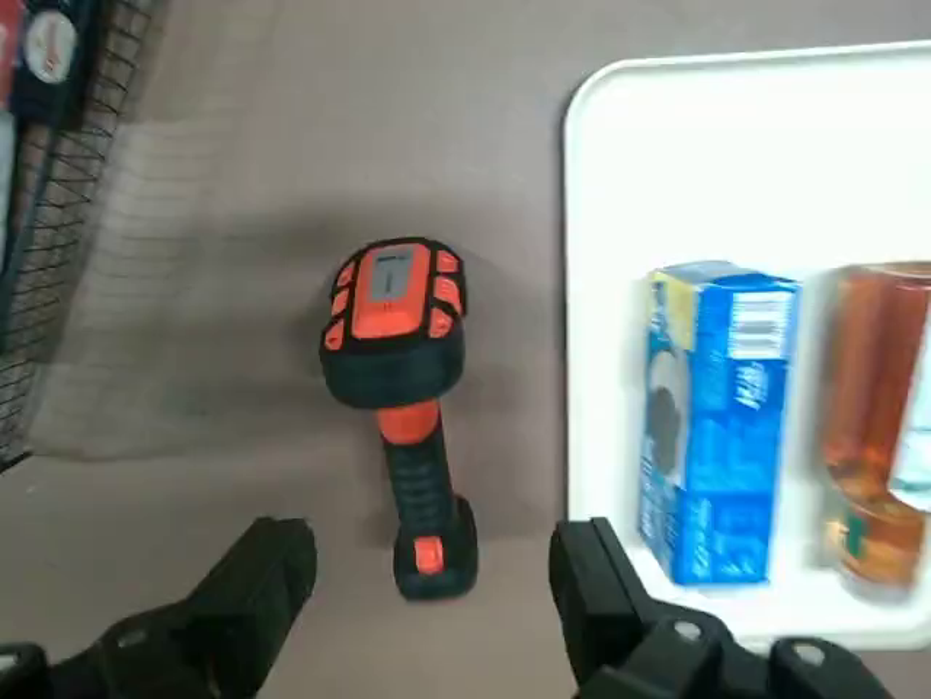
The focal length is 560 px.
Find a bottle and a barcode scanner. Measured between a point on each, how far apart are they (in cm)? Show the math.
Bottle: pixel (877, 415), depth ≈ 30.2 cm
Barcode scanner: pixel (393, 342), depth ≈ 24.4 cm
Offset in the image plane ≈ 25.7 cm
Depth offset = 30.2 - 24.4 = 5.8 cm
Distance = √(offset in the image plane² + depth offset²) = √(25.7² + 5.8²) = 26.3 cm
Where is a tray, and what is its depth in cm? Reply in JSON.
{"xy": [780, 160], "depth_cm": 30.8}
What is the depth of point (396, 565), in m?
0.316
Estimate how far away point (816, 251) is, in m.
0.321
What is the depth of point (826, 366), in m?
0.340
